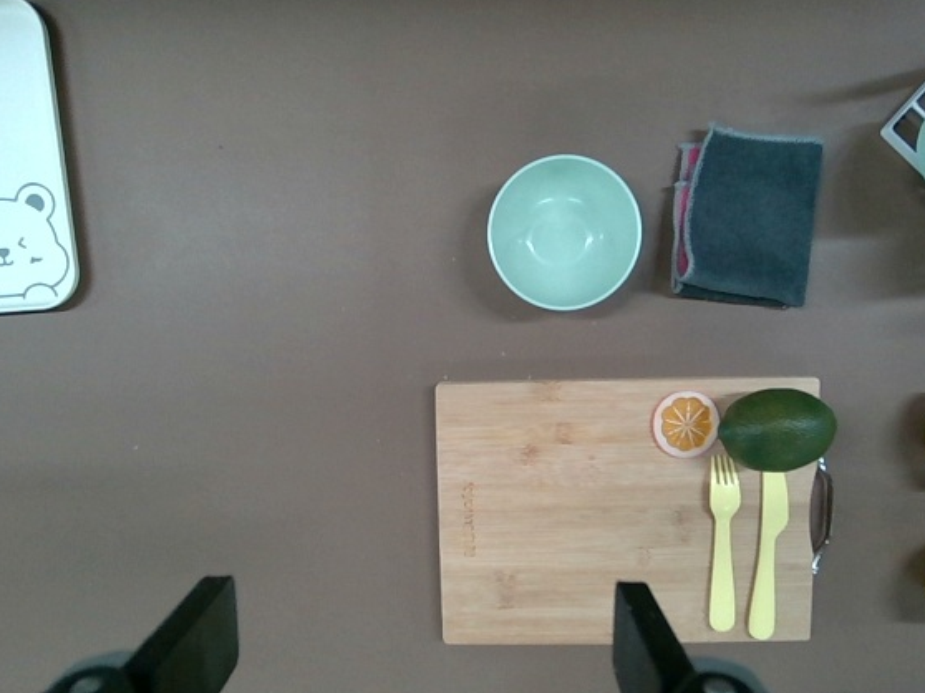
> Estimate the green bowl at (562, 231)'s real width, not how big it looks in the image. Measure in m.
0.121 m.
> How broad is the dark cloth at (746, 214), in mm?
118 mm.
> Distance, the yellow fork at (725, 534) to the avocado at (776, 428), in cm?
11.9 cm.
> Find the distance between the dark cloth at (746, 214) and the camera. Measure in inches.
20.7 in.
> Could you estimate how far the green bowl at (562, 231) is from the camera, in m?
0.539 m.
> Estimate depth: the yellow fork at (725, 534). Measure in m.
0.555 m.
